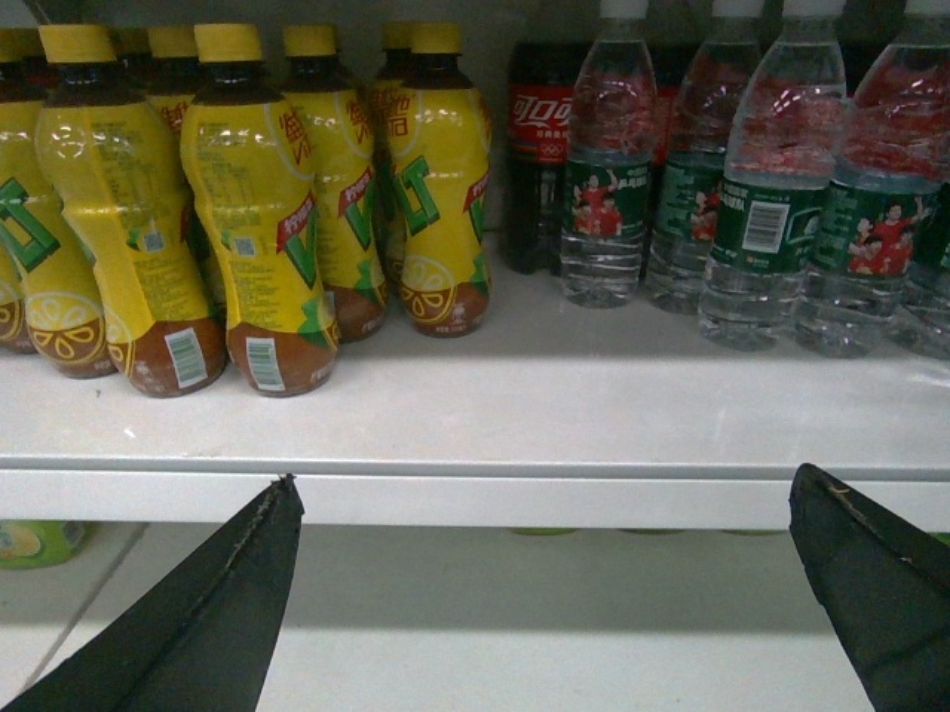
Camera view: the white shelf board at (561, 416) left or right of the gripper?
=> right
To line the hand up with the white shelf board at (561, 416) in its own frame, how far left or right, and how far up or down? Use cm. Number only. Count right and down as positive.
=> (3.8, 13.8)
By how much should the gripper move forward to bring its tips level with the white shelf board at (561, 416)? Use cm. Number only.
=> 22.1
